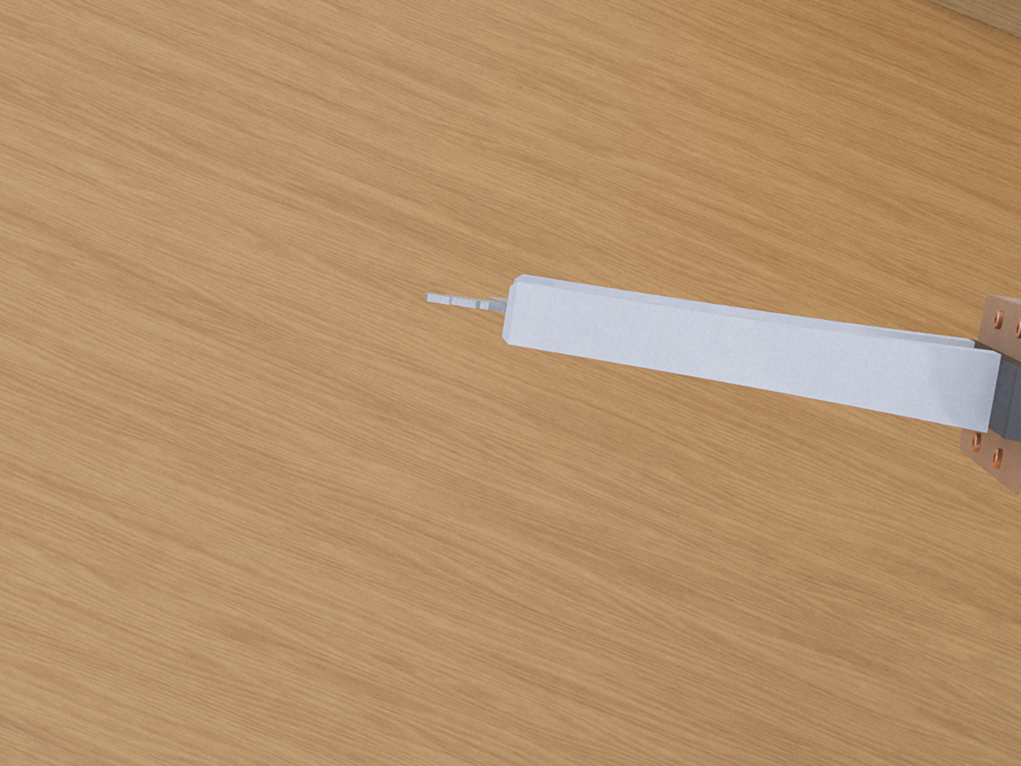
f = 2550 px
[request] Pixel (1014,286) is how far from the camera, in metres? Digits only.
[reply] 2.380
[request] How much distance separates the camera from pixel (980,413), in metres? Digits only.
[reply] 0.608
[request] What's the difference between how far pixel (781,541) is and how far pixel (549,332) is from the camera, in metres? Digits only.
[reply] 1.480
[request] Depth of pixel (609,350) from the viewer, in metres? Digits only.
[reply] 0.614
